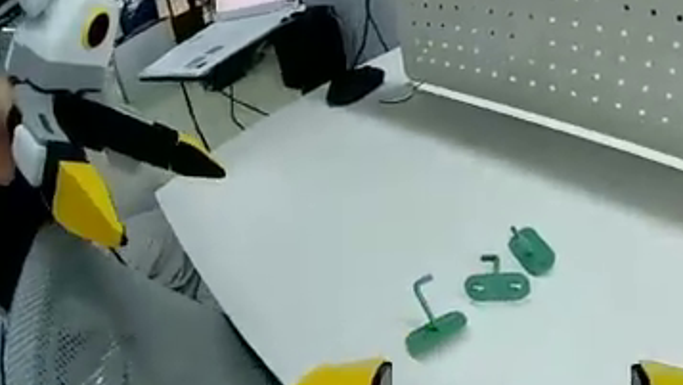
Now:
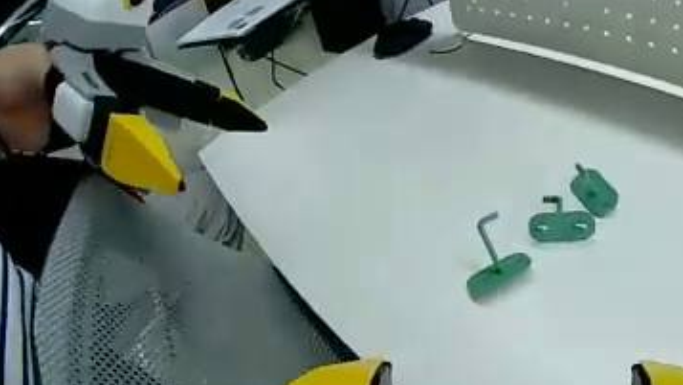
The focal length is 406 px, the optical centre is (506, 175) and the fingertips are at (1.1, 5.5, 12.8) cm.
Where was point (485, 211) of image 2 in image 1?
[420, 274]
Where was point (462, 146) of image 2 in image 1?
[404, 202]
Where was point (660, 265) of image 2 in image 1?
[596, 322]
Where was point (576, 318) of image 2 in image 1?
[512, 375]
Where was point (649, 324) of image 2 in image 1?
[586, 376]
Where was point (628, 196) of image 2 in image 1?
[565, 255]
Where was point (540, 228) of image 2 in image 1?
[476, 288]
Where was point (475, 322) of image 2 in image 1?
[414, 378]
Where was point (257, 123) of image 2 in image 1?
[215, 170]
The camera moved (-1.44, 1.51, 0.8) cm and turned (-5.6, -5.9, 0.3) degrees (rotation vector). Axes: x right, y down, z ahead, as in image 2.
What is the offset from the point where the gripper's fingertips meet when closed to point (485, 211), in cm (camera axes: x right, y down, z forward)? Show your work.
In image 1: (420, 274)
Lens distortion: too large to triangulate
Depth by eye: about 30.8 cm
Right of the camera = (x - centre x) * depth / focal length = (485 - 506) * 30.8 / 406 = -1.6 cm
Down from the camera = (y - centre y) * depth / focal length = (211 - 175) * 30.8 / 406 = 2.7 cm
From the fingertips = (right, down, depth) - fingertips = (-1.6, 2.7, 30.8) - (1.1, 5.5, 12.8) = (-2.7, -2.8, 18.0) cm
Would the fingertips close on that exact spot? no
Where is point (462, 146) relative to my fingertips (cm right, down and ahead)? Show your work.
In image 1: (404, 202)
Lens distortion: small
With the camera's turn undone = (404, 202) rotated by (5.6, 5.9, -0.3) degrees = (448, 163)
Parallax in y = 163 - 146 = 17 px
Pixels from centre = 163 - 175 = -12 px
Depth = (focal length * move down - pixels from centre * move ahead) / parallax = (406 * 1.51 - (-12) * 0.8) / 17 = (613.06 - (-9.6)) / 17 = 622.66 / 17 = 36.6 cm
Right of the camera = (x - centre x) * depth / focal length = (462 - 506) * 36.6 / 406 = -4.0 cm
Down from the camera = (y - centre y) * depth / focal length = (146 - 175) * 36.6 / 406 = -2.6 cm
From the fingertips = (right, down, depth) - fingertips = (-4.0, -2.6, 36.6) - (1.1, 5.5, 12.8) = (-5.1, -8.1, 23.8) cm
Would the fingertips close on that exact spot? no
